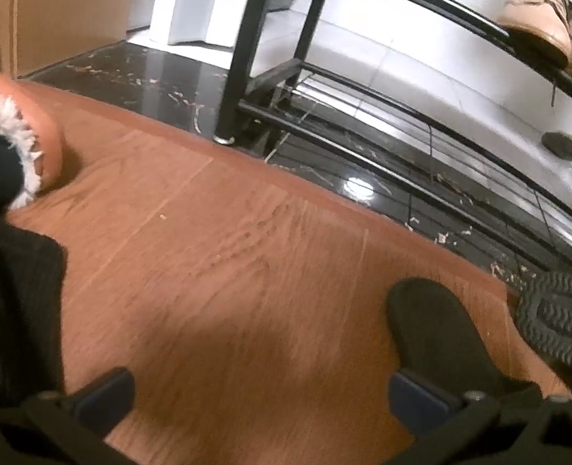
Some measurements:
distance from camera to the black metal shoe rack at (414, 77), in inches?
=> Approx. 47.7 inches.
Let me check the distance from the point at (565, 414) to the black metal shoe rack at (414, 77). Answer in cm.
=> Approx. 133.0 centimeters.
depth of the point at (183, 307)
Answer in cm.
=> Approx. 27.9 centimeters.
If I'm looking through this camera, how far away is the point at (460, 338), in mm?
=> Approx. 313 millimeters.
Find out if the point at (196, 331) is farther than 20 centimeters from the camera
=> Yes.
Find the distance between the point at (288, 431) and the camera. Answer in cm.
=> Approx. 23.1 centimeters.
